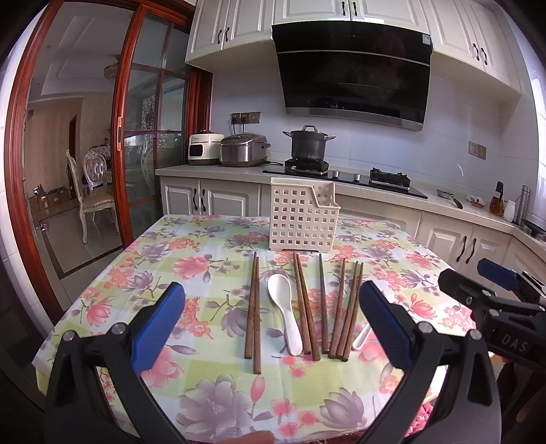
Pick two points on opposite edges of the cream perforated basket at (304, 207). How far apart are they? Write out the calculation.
True span ≈ 14.2 cm
Edges: (270, 213), (338, 216)
Apparent span = √((338 − 270)² + (216 − 213)²) = 68 px
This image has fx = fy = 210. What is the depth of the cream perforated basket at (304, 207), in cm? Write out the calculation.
Depth = focal length × true span ÷ apparent span = 210 × 14.2 ÷ 68 = 43.9 cm
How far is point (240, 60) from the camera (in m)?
1.196
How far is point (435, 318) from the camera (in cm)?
24.8
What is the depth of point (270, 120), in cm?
142.4
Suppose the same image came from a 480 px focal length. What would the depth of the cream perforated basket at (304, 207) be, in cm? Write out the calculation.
Depth = focal length × true span ÷ apparent span = 480 × 14.2 ÷ 68 = 100.2 cm
